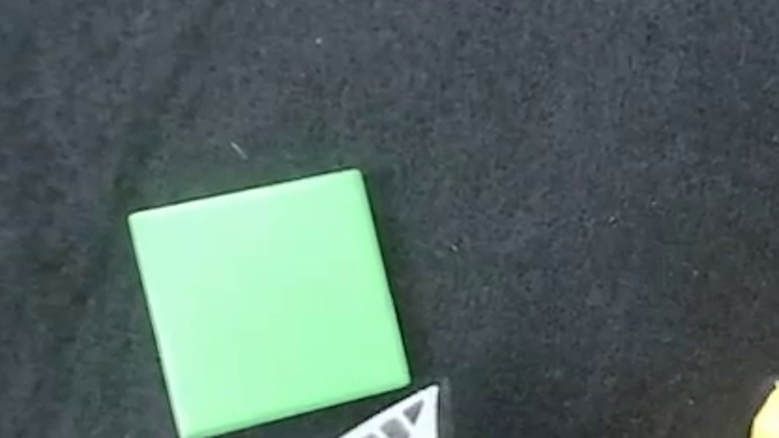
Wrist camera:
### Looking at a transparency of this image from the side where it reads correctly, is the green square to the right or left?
left

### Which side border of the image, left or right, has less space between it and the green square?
left

